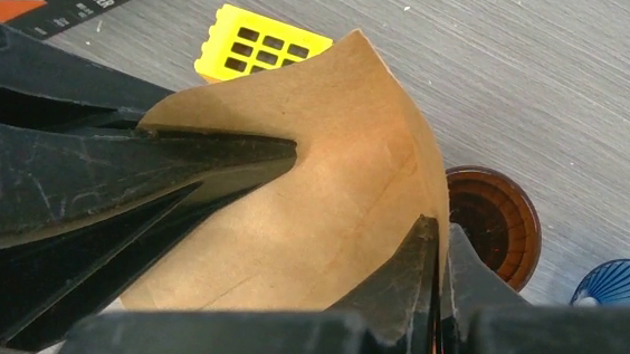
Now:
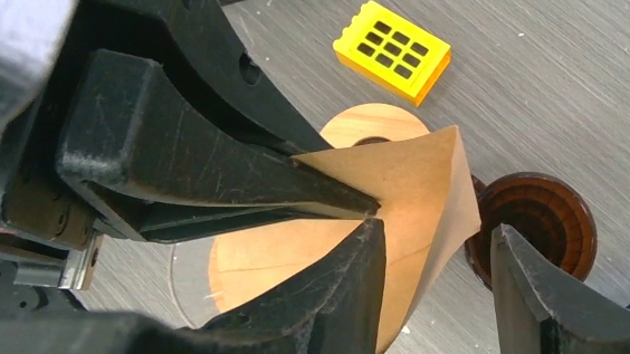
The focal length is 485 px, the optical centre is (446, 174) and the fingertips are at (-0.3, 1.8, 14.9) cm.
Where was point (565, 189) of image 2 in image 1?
[492, 176]
